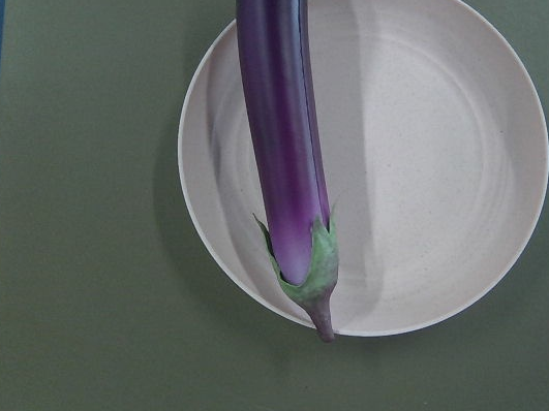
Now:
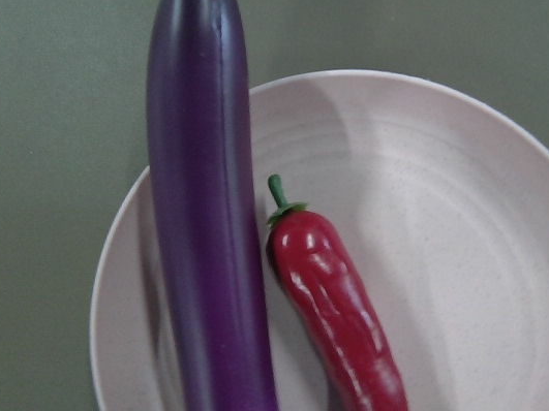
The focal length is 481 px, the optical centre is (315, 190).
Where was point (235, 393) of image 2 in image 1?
[304, 176]
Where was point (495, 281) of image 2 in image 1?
[457, 121]
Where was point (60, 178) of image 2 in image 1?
[122, 55]
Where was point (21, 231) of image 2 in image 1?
[88, 98]
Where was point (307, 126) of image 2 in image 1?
[330, 15]
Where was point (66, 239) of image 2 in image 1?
[130, 103]
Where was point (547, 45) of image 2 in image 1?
out of view
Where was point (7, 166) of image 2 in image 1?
[71, 46]
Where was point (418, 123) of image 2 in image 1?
[407, 15]
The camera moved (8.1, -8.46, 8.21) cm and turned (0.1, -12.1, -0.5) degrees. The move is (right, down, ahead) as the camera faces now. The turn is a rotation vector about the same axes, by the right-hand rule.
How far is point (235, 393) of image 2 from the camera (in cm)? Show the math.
Match in image 1: (304, 176)
Lens distortion: small
With the camera's turn undone = (304, 176) rotated by (-0.1, 12.1, 0.5) degrees = (407, 177)
Shift in y = 177 - 393 = -216 px
Pixels from centre = 177 - 190 = -13 px
Depth = (focal length × move down - pixels from centre × move ahead) / shift = (481 × (-8.46) - (-13) × 8.21) / (-216) = (-4069.26 - (-106.73)) / (-216) = -3962.53 / (-216) = 18.3 cm
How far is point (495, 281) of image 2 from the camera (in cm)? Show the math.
Match in image 1: (457, 121)
Lens distortion: small
With the camera's turn undone = (457, 121) rotated by (-0.1, 12.1, 0.5) degrees = (577, 117)
Shift in y = 117 - 281 = -164 px
Pixels from centre = 117 - 190 = -73 px
Depth = (focal length × move down - pixels from centre × move ahead) / shift = (481 × (-8.46) - (-73) × 8.21) / (-164) = (-4069.26 - (-599.33)) / (-164) = -3469.93 / (-164) = 21.2 cm
